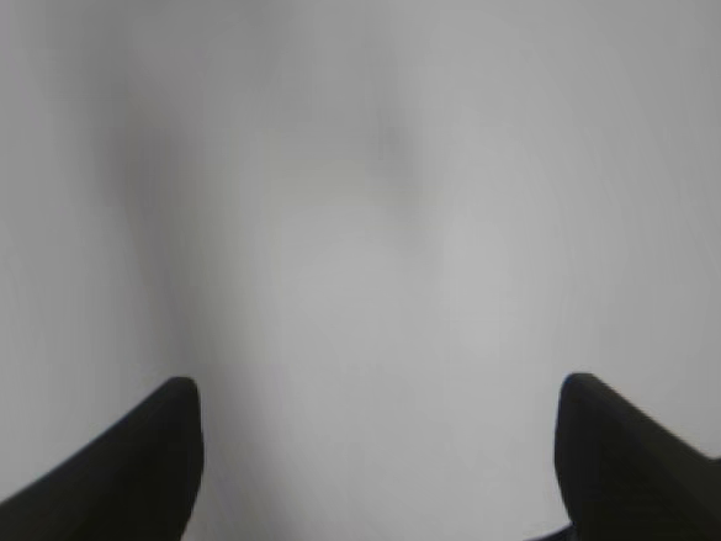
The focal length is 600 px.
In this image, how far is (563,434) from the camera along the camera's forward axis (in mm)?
111

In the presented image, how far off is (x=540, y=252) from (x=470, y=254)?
33 mm

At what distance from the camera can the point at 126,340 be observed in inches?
13.07

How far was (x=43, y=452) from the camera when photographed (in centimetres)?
35.2

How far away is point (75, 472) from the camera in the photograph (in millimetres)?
86

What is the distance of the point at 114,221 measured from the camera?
1.051 feet

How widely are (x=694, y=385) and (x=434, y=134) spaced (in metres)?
0.174

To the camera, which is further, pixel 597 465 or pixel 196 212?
pixel 196 212

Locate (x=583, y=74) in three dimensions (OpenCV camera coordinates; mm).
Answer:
(102, -90, 274)

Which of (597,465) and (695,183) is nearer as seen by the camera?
(597,465)

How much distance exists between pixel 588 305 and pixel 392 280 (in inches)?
3.77

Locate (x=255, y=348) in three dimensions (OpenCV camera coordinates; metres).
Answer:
(-0.055, 0.041, 0.323)

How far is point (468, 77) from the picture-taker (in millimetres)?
281

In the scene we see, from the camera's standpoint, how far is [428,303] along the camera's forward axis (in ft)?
0.999

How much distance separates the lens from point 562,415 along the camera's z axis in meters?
0.112

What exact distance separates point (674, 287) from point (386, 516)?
0.188m

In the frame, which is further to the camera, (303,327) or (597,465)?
(303,327)

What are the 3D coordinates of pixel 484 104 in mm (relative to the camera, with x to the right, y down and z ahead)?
(59, -79, 283)

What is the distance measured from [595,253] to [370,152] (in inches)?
4.67

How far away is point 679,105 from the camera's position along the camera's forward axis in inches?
10.63

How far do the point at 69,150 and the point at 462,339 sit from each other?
0.225 metres
